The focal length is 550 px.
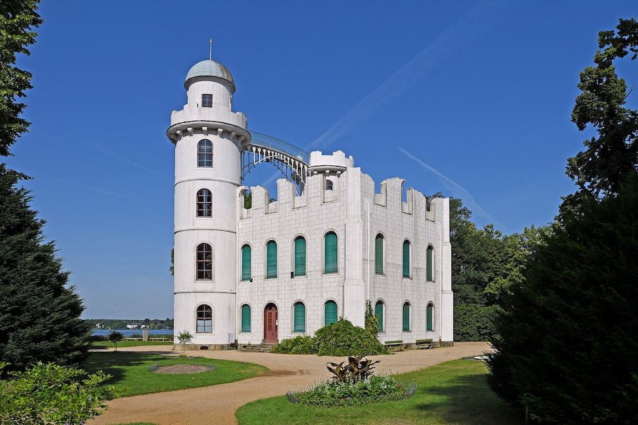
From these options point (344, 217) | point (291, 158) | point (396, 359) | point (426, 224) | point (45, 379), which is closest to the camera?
point (45, 379)

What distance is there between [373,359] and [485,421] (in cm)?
1578

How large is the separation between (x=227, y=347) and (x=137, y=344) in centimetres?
1012

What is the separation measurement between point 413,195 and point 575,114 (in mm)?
12439

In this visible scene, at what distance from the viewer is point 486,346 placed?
34.4 meters

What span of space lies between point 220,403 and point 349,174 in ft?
62.5

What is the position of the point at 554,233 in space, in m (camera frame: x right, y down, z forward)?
(4.22, 0.38, 9.92)

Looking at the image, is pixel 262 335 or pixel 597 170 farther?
pixel 262 335

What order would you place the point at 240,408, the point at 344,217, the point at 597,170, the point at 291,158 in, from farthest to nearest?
the point at 291,158 > the point at 344,217 > the point at 597,170 > the point at 240,408

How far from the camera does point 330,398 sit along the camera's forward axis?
1203 centimetres

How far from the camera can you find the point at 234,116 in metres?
36.7

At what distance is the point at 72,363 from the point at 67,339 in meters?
0.89

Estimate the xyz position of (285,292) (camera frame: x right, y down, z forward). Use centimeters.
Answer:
(-202, 486, 3369)

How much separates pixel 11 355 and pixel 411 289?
1002 inches

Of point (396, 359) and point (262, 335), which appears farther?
point (262, 335)

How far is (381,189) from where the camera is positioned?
33094 millimetres

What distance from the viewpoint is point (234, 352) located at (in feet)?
109

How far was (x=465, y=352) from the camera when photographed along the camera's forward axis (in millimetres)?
29750

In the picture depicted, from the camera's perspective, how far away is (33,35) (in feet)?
57.4

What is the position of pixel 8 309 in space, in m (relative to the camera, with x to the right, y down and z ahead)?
(-7.11, 2.22, 12.63)

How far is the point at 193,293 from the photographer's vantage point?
3528cm

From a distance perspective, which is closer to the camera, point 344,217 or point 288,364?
point 288,364

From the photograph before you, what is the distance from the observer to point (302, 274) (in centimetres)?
3294
